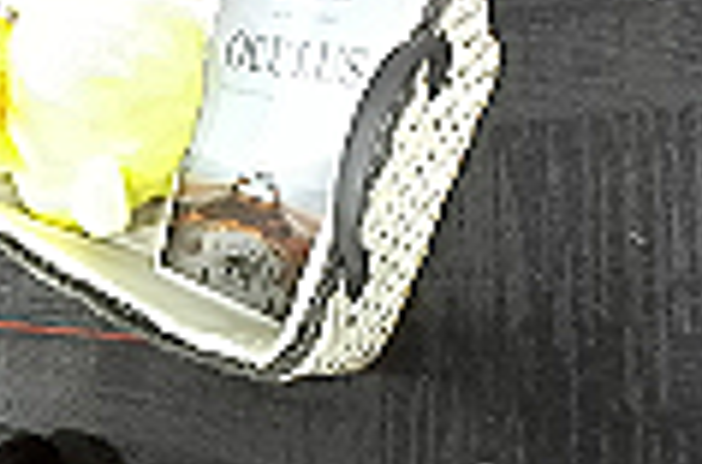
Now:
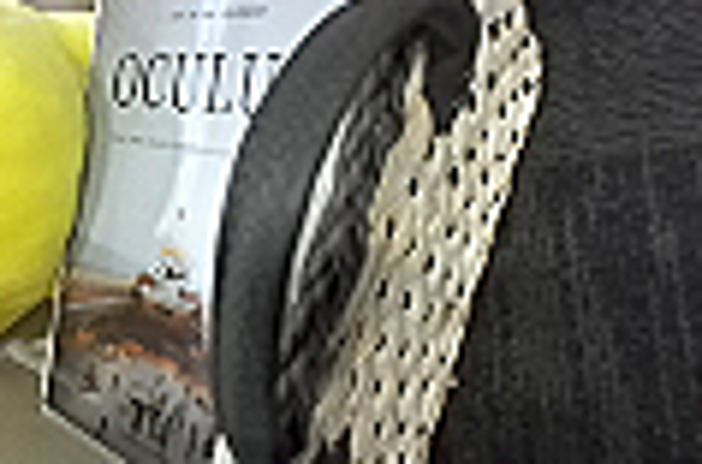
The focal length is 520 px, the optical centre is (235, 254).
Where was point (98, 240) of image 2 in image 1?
[208, 154]
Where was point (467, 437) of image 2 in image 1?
[432, 284]
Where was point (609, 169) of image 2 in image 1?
[531, 127]
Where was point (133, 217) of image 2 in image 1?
[236, 140]
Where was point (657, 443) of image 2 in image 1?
[535, 283]
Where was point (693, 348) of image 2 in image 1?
[561, 232]
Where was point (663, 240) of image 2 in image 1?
[554, 171]
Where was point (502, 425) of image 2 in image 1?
[452, 277]
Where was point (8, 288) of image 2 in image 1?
[149, 182]
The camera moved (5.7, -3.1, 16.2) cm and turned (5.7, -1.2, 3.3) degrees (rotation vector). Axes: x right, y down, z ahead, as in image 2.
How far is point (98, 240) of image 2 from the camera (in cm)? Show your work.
Same point in image 1: (208, 154)
Lens distortion: small
With the camera's turn undone = (208, 154) rotated by (-5.7, 1.2, -3.3) degrees = (215, 208)
Shift in x = 215 - 98 = 117 px
Pixels from centre = 215 - 235 = -20 px
Depth = (focal length · move right - pixels from centre · move ahead) / shift = (520 · 5.7 - (-20) · 16.2) / 117 = (2964 - (-324)) / 117 = 3288 / 117 = 28.1 cm
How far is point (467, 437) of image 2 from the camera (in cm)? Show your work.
Same point in image 1: (432, 284)
Lens distortion: small
With the camera's turn undone = (432, 284) rotated by (-5.7, 1.2, -3.3) degrees = (449, 325)
Shift in y = 325 - 437 = -112 px
Pixels from centre = 325 - 254 = 71 px
Depth = (focal length · move down - pixels from centre · move ahead) / shift = (520 · (-3.1) - 71 · 16.2) / (-112) = (-1612 - 1150.2) / (-112) = -2762.2 / (-112) = 24.7 cm
